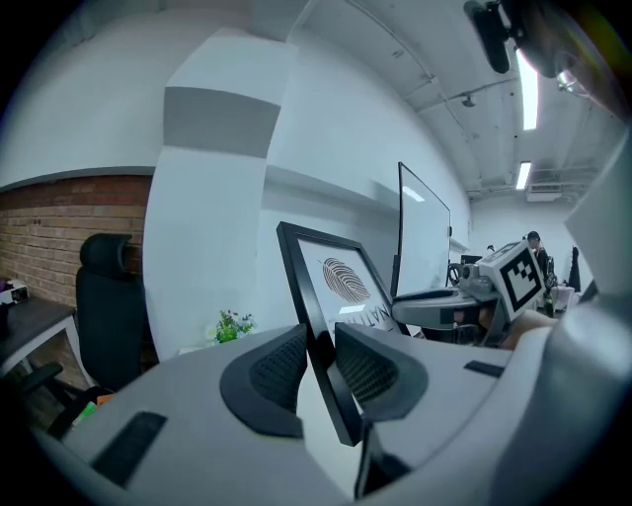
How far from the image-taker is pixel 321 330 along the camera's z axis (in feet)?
0.36

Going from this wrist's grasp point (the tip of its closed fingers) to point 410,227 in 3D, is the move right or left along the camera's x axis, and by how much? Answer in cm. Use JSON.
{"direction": "right", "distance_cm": 55.1}

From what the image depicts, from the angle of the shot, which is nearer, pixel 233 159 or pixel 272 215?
pixel 233 159

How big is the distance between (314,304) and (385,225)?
1.21 meters

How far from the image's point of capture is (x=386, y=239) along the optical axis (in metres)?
1.17

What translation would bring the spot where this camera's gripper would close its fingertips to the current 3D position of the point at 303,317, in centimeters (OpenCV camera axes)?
(-2.0, 0.0, 0.4)

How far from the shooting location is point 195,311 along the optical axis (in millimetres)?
398

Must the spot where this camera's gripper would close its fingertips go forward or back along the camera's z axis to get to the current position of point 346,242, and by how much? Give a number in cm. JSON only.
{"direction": "forward", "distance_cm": 9.2}

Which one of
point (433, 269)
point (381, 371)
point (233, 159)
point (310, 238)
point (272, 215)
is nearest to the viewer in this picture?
point (381, 371)

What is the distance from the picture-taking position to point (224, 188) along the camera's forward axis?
439 millimetres

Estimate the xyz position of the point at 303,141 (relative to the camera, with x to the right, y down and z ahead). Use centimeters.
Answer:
(-7.0, -52.1, 61.2)

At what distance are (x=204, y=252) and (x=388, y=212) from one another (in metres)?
1.18

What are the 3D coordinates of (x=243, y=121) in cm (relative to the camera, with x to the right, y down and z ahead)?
(-24.8, -43.2, 36.7)

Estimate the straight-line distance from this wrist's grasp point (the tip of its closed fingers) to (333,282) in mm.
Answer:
41

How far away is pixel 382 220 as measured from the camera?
3.729ft

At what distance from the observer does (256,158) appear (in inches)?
19.06

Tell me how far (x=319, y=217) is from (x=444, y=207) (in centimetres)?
140.1

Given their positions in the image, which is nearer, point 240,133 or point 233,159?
point 240,133

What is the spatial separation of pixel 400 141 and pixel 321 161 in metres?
1.01

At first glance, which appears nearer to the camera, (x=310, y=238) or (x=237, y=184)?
(x=310, y=238)

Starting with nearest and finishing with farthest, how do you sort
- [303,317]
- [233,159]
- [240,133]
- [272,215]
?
[303,317] < [240,133] < [233,159] < [272,215]

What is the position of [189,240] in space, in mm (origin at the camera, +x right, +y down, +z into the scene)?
(-416, -35, 391)

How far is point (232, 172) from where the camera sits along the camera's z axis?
0.45 meters

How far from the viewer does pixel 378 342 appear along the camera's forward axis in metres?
0.07

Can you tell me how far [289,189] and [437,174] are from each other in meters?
2.11

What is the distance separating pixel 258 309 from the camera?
0.68 meters

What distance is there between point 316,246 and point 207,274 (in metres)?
0.46
